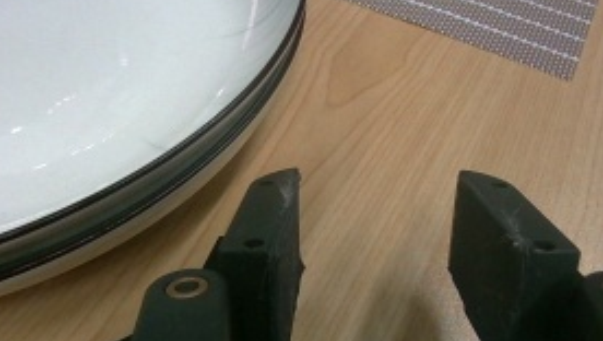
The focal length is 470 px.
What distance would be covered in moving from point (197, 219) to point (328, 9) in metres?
0.101

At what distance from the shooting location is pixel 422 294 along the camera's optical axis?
114 mm

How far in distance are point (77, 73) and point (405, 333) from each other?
11.7 cm

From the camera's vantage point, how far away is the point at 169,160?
0.089m

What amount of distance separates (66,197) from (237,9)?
7.7cm

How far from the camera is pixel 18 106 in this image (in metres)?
0.135

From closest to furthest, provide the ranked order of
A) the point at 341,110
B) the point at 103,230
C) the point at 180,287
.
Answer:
the point at 180,287 < the point at 103,230 < the point at 341,110

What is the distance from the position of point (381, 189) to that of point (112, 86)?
0.271 feet

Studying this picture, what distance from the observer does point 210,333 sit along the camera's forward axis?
0.058m

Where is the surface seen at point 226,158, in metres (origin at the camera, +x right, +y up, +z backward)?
(-0.017, 0.003, -0.109)

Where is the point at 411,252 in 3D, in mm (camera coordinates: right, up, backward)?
(29, -21, -121)

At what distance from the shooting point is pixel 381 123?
14.8 cm

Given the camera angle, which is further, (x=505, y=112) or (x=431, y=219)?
(x=505, y=112)

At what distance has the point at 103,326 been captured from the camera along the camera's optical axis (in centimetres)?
10.9

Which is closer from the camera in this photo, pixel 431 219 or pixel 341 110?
pixel 431 219

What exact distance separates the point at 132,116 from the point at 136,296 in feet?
0.160

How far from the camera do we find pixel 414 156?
0.460 feet

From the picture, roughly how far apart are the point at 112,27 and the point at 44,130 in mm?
44

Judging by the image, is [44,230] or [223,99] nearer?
[44,230]

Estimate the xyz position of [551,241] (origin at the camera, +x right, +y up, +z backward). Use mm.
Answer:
(38, -11, -70)

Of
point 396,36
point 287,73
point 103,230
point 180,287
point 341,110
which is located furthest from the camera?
point 396,36

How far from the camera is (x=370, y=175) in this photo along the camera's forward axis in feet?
0.445

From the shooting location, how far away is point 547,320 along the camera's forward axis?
0.070m
